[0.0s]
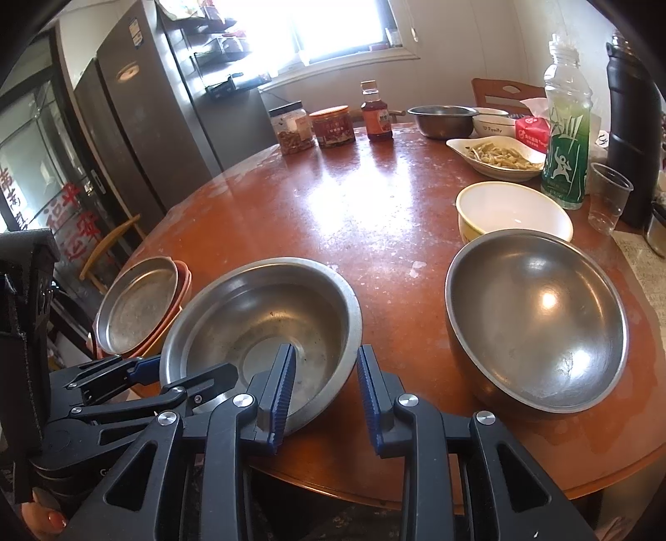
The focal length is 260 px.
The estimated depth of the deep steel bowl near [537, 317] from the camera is 12.3 cm.
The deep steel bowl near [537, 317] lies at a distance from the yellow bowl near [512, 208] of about 13.1 cm.
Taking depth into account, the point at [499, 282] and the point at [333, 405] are 13.2 cm apart.
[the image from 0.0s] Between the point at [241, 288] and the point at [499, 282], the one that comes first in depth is the point at [499, 282].
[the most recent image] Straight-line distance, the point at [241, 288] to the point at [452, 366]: 17.2 cm.
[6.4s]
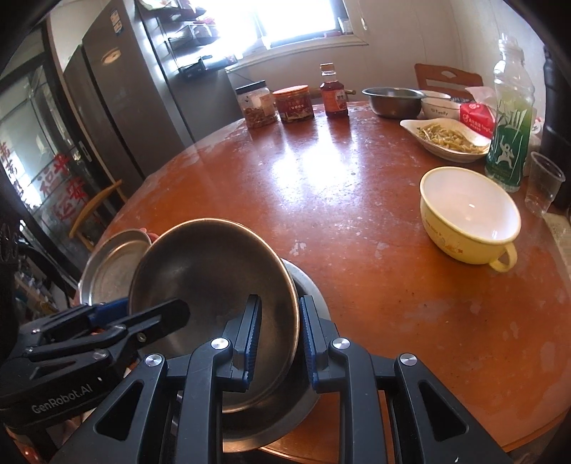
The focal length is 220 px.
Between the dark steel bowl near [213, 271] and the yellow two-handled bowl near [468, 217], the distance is 25.1 cm.
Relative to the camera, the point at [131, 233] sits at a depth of 25.4 cm.
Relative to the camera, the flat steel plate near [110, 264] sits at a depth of 24.5 cm.
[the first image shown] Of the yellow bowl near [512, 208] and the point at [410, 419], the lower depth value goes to the point at [410, 419].
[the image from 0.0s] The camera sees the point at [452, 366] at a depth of 15.0 cm.
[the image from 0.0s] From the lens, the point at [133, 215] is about 132.2 cm away.
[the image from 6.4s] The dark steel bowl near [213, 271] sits 14.6 cm from the camera.
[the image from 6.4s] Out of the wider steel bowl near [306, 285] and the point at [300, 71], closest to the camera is the wider steel bowl near [306, 285].
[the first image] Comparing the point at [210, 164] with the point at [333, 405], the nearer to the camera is the point at [333, 405].
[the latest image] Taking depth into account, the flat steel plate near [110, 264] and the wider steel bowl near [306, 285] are 28.3 cm apart.
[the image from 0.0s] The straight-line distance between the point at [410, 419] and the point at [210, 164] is 117.8 cm.
